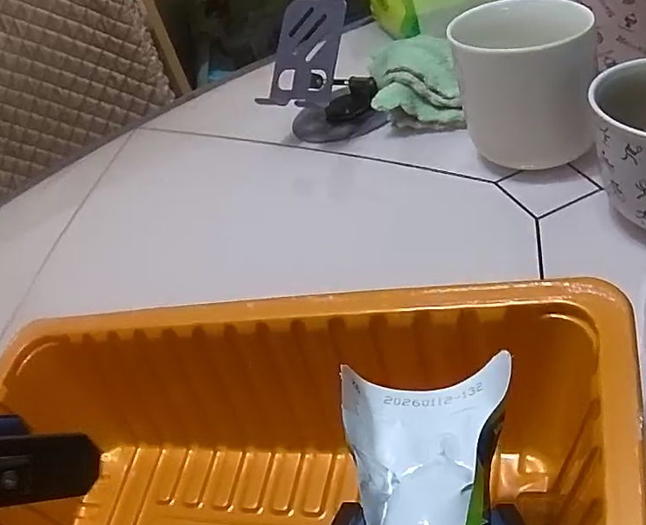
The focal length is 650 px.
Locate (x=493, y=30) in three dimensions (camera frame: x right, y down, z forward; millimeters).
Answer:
(98, -144, 371)

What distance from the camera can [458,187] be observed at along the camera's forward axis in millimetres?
389

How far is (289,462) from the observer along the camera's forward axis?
272 mm

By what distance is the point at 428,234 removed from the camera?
14.31 inches

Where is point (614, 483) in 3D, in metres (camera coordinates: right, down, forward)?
(0.075, 0.057, 0.151)

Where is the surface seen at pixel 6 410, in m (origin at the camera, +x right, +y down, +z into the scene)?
(-0.150, 0.062, 0.276)

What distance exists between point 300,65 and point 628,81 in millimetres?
236

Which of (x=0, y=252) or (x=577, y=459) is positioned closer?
(x=577, y=459)

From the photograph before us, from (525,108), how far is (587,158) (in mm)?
60

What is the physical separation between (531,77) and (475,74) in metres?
0.03

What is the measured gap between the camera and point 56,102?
113.3cm

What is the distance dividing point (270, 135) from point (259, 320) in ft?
0.98

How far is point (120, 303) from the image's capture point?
16.21 inches

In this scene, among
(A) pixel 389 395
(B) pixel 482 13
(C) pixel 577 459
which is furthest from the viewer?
(B) pixel 482 13

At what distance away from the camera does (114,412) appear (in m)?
0.30

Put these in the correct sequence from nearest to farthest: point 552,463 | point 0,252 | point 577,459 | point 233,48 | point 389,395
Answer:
1. point 389,395
2. point 577,459
3. point 552,463
4. point 0,252
5. point 233,48

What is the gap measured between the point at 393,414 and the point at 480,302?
7.8cm

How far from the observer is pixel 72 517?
285mm

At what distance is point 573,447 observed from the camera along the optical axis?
0.20m

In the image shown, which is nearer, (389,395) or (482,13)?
(389,395)

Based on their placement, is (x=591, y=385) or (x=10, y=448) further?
(x=591, y=385)

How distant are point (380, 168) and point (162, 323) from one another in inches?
8.43

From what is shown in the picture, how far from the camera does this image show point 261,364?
0.26 m
